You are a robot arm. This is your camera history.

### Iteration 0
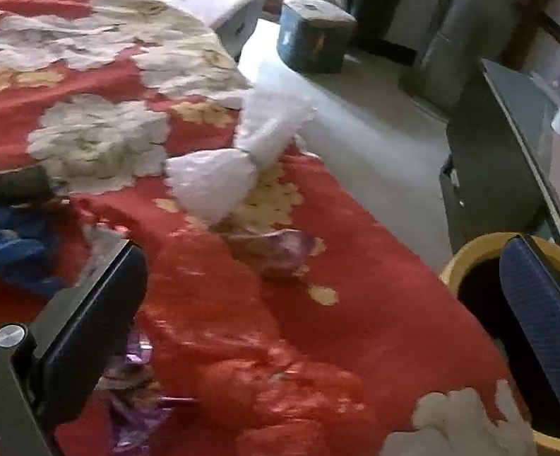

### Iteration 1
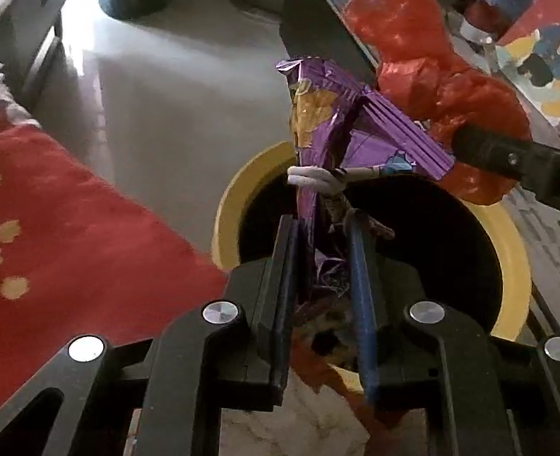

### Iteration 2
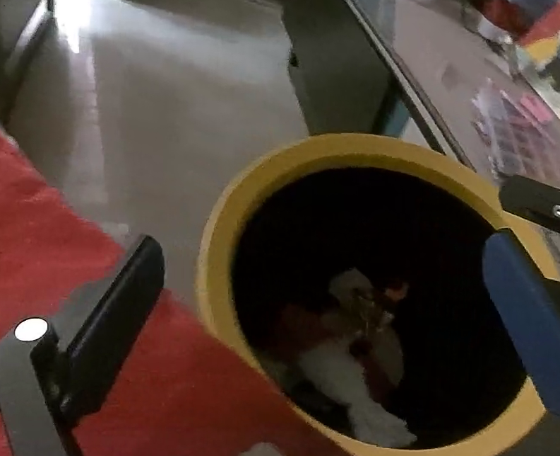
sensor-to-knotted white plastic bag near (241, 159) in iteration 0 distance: 11.0 in
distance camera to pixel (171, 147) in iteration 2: 40.3 in
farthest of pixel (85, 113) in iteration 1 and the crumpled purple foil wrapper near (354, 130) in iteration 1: pixel (85, 113) in iteration 1
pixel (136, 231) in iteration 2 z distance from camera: 34.4 in
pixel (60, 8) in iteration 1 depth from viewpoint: 47.3 in
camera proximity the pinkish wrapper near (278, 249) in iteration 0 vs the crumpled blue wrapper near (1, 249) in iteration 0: the crumpled blue wrapper
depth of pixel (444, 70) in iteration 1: 7.8 in
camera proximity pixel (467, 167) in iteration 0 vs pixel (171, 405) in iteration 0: pixel (171, 405) in iteration 0
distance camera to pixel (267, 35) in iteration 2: 55.3 in
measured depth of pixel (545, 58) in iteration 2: 25.1 in
